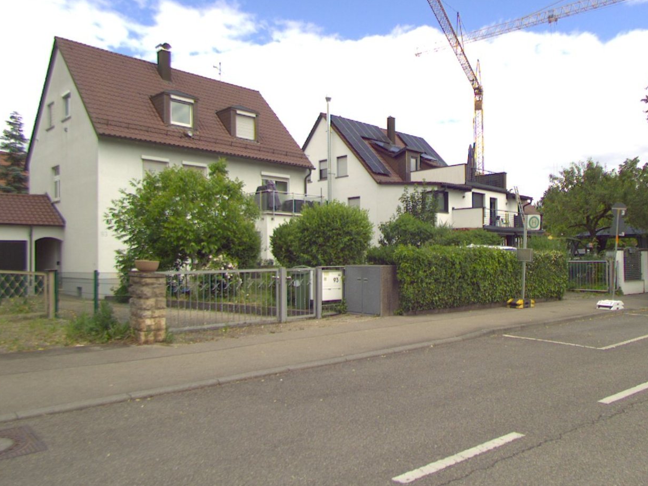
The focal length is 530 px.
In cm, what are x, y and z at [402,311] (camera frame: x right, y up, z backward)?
(182, -152, -1198)

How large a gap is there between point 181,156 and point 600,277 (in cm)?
1831

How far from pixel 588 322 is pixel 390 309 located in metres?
4.51

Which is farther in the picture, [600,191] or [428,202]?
[428,202]

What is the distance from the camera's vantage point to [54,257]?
83.7ft

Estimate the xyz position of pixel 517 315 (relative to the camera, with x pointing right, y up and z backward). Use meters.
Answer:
(4.51, -1.62, -11.87)

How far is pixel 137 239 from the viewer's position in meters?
19.2

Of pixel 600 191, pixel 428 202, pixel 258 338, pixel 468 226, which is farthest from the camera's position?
pixel 468 226

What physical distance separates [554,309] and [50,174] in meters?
23.2

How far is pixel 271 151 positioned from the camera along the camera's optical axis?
89.3 feet

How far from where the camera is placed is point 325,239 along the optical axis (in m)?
13.2

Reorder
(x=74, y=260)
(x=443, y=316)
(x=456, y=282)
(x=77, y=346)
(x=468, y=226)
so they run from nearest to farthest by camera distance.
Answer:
(x=77, y=346)
(x=443, y=316)
(x=456, y=282)
(x=74, y=260)
(x=468, y=226)

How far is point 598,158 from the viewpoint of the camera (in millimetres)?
22119

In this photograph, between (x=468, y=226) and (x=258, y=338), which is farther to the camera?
(x=468, y=226)

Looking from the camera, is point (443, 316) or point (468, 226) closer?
point (443, 316)

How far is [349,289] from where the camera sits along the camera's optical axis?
12382 millimetres

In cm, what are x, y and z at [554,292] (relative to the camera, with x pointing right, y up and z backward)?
(716, -148, -1578)

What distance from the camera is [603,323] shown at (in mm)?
11320

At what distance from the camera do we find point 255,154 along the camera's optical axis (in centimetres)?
2601

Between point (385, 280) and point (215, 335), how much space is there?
423cm

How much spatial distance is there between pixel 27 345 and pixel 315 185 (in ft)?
98.1

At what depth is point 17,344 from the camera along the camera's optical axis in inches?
309

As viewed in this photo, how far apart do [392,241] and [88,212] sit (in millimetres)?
13562
